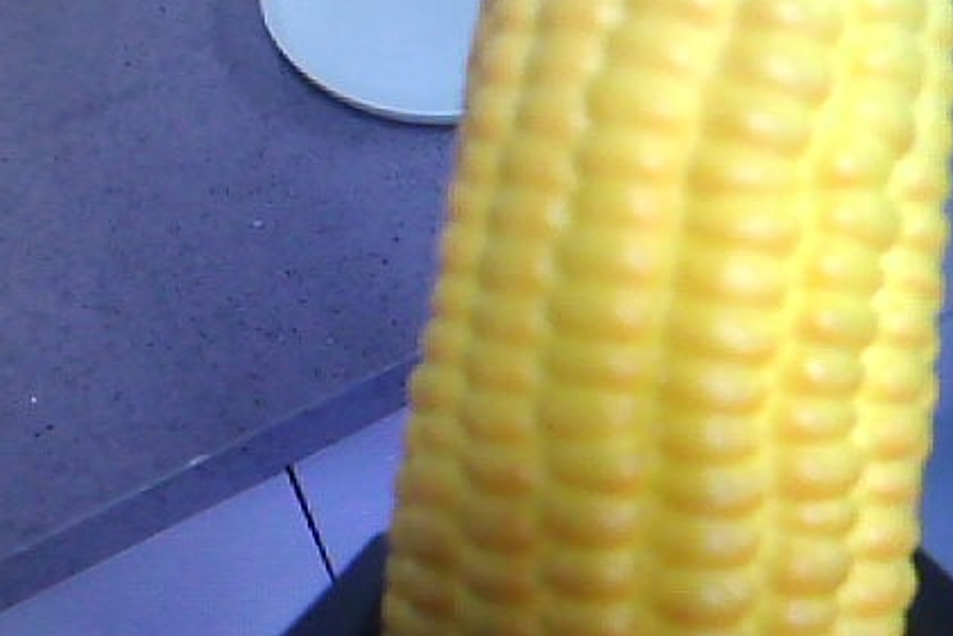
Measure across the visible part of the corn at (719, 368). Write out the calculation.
Real span ≈ 4.5 cm
Endpoints: (423, 338), (932, 391)
Span in pixels = √((932 - 423)² + (391 - 338)²) = 512 px
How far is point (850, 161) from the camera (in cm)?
9.0
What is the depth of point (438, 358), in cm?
9.3
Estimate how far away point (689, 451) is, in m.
0.086
